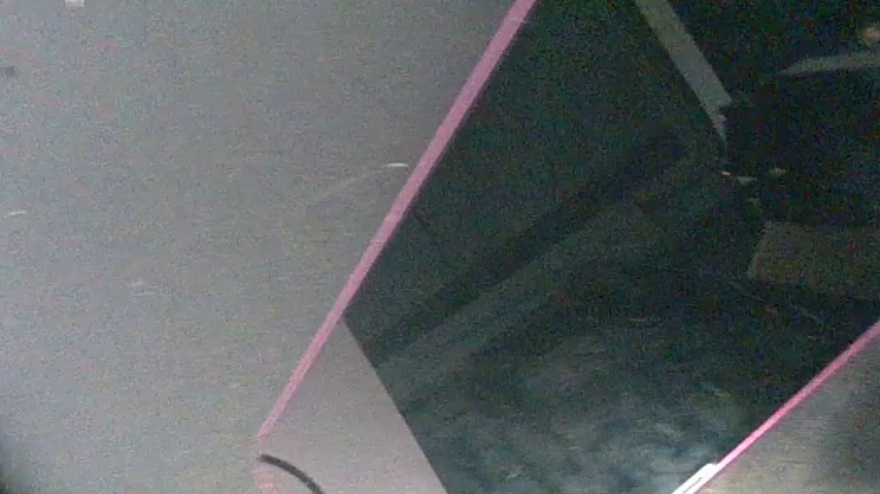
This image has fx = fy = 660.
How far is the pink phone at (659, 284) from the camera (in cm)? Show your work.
Real span ≈ 7.8 cm
Endpoints: (470, 76), (779, 417)
Apparent span = √((779 - 470)² + (417 - 76)²) = 460 px
Depth = focal length · real span / apparent span = 660 · 7.8 / 460 = 11.2 cm
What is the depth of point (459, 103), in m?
0.117
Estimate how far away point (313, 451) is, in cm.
15.1
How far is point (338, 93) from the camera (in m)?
0.126
